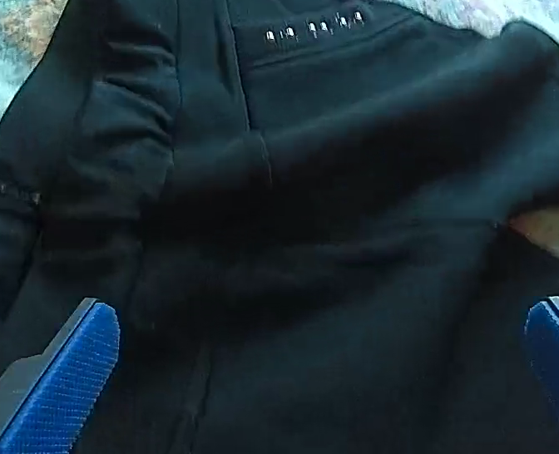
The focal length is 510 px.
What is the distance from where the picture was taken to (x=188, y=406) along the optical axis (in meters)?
0.18

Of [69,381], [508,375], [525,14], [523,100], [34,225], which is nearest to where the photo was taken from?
[69,381]

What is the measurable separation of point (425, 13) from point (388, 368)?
0.974 feet

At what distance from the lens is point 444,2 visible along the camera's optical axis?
40.1 centimetres

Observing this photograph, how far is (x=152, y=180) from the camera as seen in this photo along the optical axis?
0.643ft

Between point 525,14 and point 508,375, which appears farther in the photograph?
point 525,14

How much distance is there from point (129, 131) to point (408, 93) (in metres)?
0.15

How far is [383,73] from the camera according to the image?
0.29m

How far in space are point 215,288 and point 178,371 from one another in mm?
36

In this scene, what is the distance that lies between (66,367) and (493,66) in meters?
0.32

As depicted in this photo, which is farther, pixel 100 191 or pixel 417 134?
pixel 417 134

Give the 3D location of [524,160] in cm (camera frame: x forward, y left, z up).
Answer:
(30.6, -16.1, 4.1)

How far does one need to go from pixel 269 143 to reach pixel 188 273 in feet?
0.22

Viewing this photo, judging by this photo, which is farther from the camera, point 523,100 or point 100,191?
point 523,100

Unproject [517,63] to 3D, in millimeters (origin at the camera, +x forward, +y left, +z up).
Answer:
(337, -178, 120)

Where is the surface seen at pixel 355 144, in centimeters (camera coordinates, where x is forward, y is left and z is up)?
(24.4, -3.7, 4.0)

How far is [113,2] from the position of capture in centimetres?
23.0

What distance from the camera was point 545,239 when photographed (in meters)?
0.34

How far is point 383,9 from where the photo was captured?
1.083 feet

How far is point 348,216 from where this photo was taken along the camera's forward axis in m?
0.23

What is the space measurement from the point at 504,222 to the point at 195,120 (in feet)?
0.61

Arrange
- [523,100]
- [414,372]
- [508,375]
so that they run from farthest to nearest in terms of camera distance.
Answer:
[523,100] > [508,375] > [414,372]

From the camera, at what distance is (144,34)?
0.753ft
